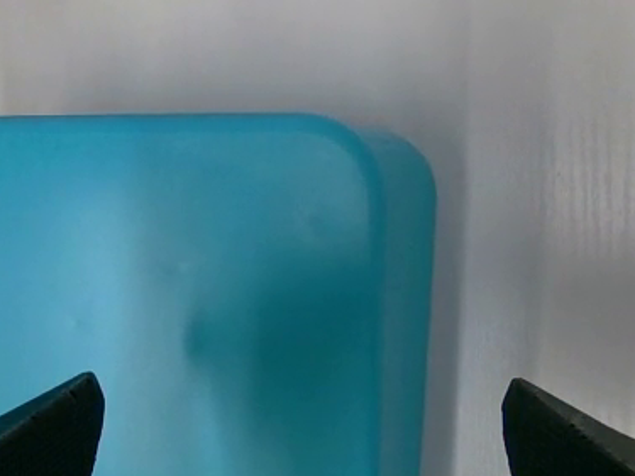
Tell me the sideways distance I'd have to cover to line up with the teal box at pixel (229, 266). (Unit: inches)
left: 0.7in

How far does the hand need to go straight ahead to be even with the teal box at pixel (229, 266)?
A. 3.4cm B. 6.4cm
A. 3.4cm

